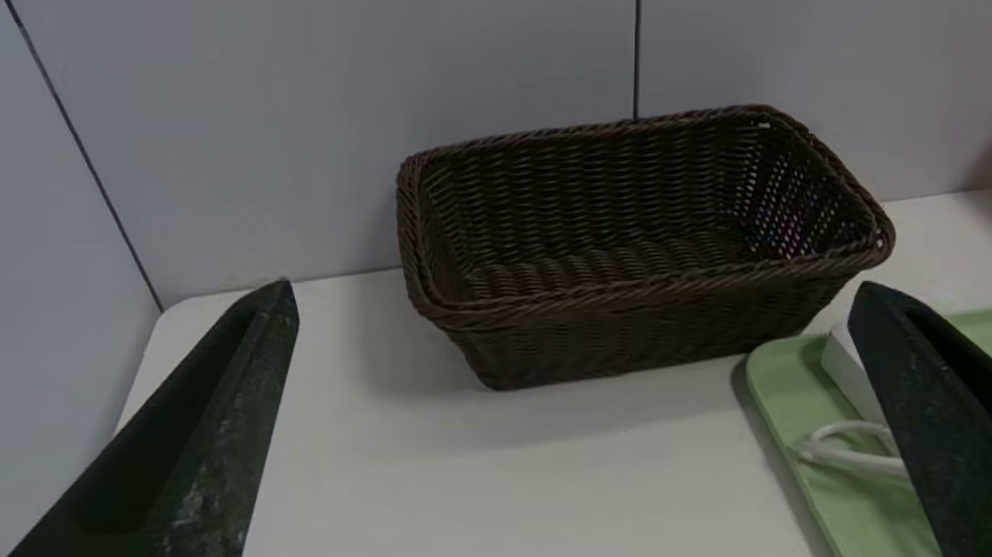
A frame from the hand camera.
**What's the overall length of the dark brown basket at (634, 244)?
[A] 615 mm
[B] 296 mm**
B

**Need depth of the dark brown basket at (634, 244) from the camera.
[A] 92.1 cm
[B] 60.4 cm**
B

